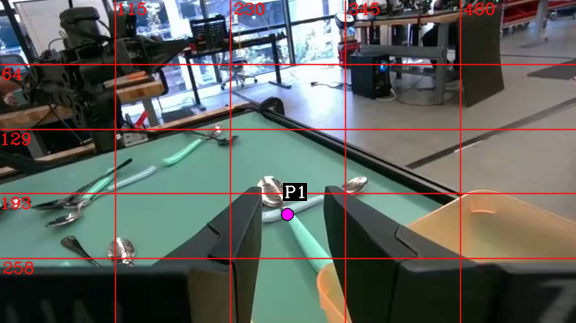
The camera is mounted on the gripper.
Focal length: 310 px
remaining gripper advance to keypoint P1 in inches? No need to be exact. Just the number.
8
